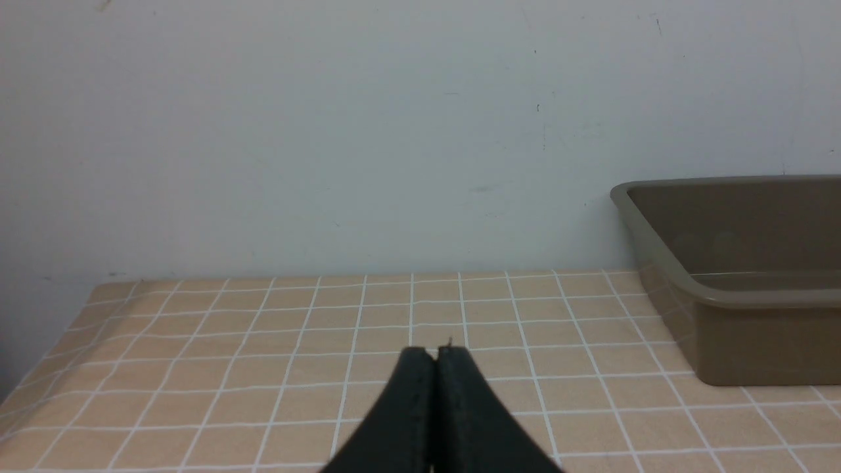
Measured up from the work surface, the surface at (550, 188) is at eight centimetres.
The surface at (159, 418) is zero centimetres above the work surface.
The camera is twenty-seven centimetres above the work surface.
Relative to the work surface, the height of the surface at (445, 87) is eighteen centimetres.
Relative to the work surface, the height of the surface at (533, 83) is eighteen centimetres.
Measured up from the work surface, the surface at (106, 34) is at twenty-three centimetres.
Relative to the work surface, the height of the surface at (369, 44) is twenty-two centimetres.
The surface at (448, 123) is fifteen centimetres above the work surface.
